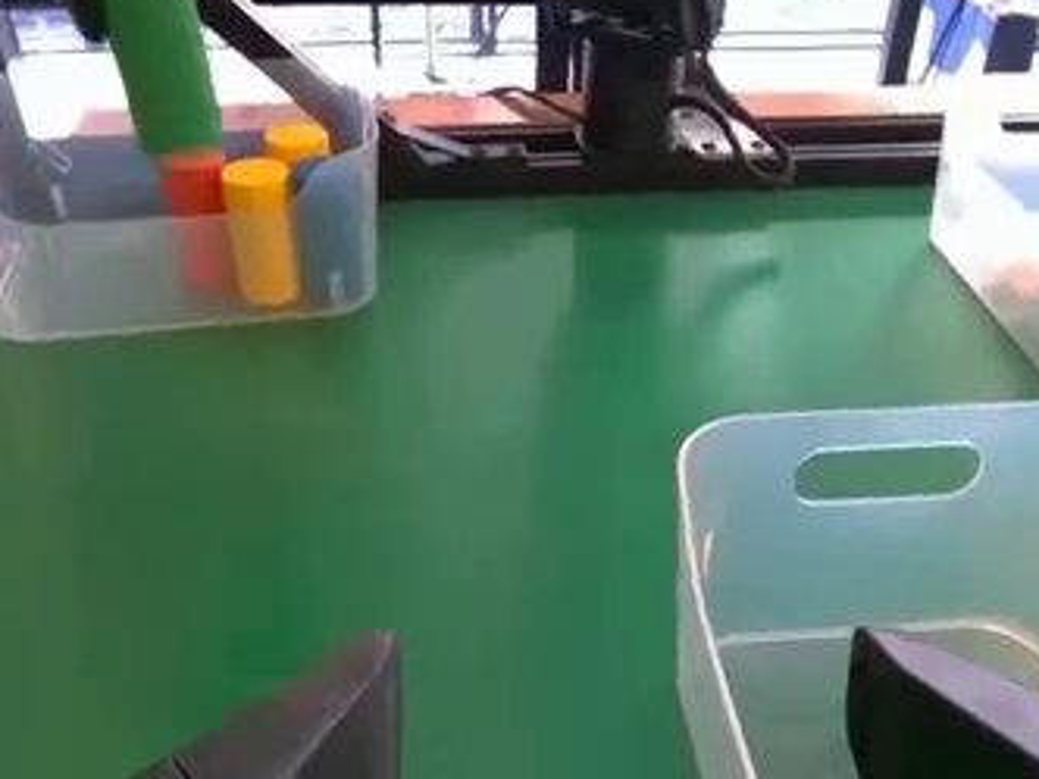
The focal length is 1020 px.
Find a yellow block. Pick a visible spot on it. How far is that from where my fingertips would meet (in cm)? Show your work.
Where the fingertips would meet: pixel (643, 668), depth ~ 10.9 cm
Yellow block: pixel (255, 176), depth ~ 45.1 cm
Ahead = object depth - fingertip depth = 45.1 - 10.9 = 34.2 cm
Right of the fingertips ~ -13.9 cm
Down from the fingertips ~ -15.9 cm
Straight-line distance = sqrt(ahead**2 + right**2 + down**2) = sqrt(34.2**2 + (-13.9)**2 + (-15.9)**2) = 40.2 cm
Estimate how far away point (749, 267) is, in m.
0.531
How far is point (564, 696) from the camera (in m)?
0.310
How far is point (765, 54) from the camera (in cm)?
305.7
